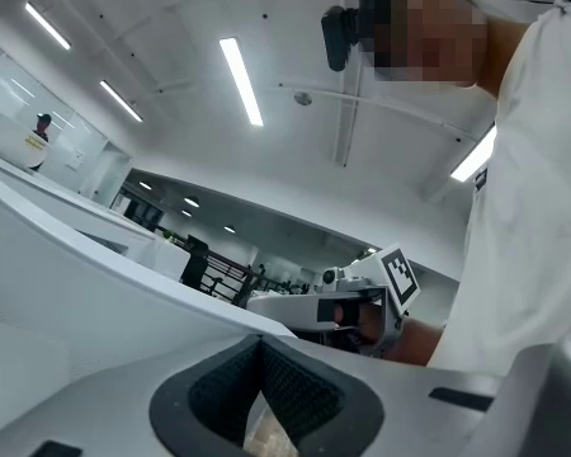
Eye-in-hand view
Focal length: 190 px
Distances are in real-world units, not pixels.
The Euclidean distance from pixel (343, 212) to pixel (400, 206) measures 1.054 m.
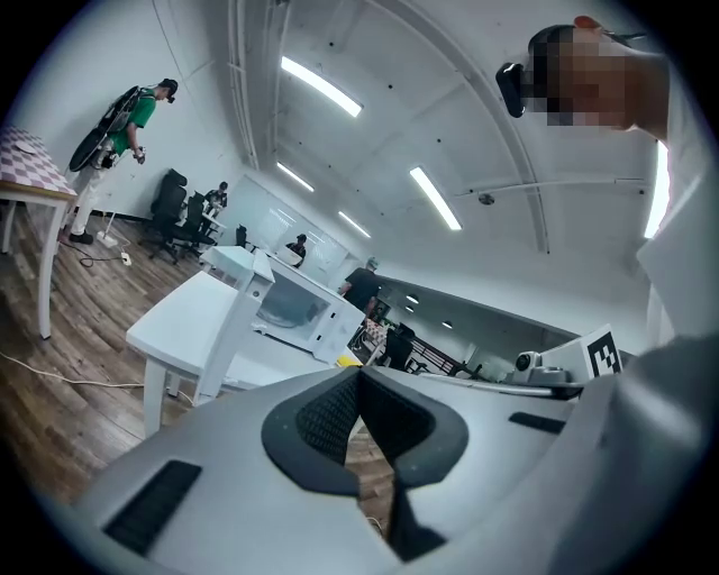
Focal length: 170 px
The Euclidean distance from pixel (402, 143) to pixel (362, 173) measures 1.627 m.
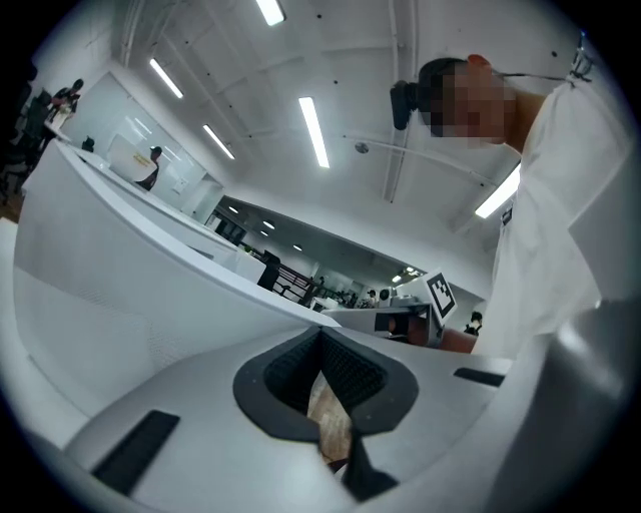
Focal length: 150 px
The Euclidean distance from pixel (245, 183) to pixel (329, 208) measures 3.042 m.
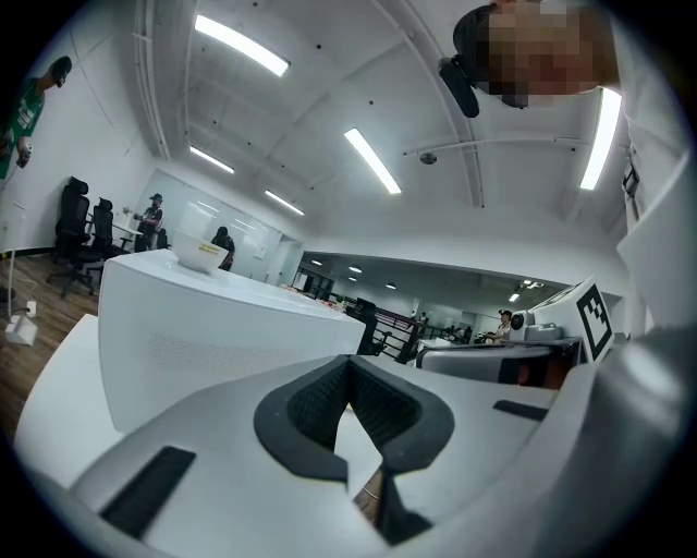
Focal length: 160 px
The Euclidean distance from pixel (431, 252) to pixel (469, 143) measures 2.069 m.
